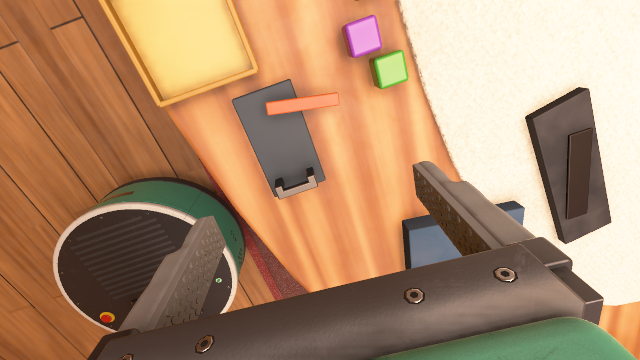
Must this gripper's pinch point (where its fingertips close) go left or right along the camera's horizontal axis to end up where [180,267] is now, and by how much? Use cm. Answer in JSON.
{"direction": "left", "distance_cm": 5.6}

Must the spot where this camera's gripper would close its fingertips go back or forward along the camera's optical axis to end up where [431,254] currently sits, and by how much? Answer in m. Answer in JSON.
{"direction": "forward", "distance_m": 0.249}

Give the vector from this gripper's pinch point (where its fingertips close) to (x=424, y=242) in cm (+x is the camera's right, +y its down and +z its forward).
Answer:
(14.6, 7.2, 24.0)

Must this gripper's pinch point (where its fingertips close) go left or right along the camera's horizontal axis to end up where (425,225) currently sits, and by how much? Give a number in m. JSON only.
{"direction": "right", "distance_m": 0.145}

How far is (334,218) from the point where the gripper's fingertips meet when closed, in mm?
249

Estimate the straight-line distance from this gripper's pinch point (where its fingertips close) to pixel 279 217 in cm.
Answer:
24.4

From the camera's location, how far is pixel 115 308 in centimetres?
102.1

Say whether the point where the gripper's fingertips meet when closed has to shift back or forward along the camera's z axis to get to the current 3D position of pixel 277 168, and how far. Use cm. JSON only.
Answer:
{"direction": "forward", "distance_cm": 19.9}

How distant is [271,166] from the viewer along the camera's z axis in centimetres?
36.2

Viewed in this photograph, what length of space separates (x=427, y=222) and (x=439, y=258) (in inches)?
2.32

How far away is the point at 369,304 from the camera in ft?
0.224

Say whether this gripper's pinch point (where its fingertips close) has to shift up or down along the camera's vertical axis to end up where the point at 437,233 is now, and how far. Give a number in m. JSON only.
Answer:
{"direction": "down", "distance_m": 0.058}

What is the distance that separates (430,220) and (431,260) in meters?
0.059

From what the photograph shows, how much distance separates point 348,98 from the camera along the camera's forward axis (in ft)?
1.133

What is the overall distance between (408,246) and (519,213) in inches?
6.05

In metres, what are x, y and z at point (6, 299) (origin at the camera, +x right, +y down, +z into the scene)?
(-1.363, 0.519, 1.285)

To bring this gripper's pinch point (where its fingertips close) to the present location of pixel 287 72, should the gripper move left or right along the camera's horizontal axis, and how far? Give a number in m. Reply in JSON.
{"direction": "left", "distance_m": 0.033}

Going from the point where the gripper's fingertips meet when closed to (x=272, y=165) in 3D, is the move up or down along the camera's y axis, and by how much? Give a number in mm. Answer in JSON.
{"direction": "up", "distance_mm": 32}

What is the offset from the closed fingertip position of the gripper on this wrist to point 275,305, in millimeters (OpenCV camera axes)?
(-9, 18, -89)

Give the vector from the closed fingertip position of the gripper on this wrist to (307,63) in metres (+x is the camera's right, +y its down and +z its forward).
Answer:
(-0.011, -0.142, 0.162)
